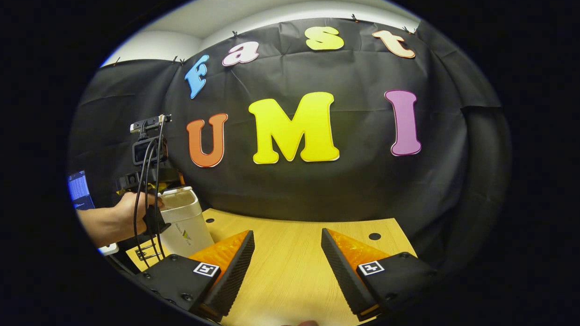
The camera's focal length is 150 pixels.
Are the camera and the wooden desktop located at x=297, y=255 separated by more than 210 mm?

yes

Which of these is closer to the viewer: the spot at x=195, y=83 or the spot at x=405, y=179?

spot at x=405, y=179

Give me the range from the camera to the spot at x=358, y=64. I need it in mm.

465

distance from camera to the spot at x=319, y=247? I need it in mm.

485

How far from the spot at x=358, y=64 is the wooden desktop located at x=297, y=255? I need it in mm.

922

So how far away from us is the spot at x=385, y=199 in this picture? I need it in mm.

546

Please give distance of the spot at x=319, y=247 from the spot at x=405, y=179. I need it in mm.

480

depth from camera for the spot at x=385, y=150
I need it in mm.

490

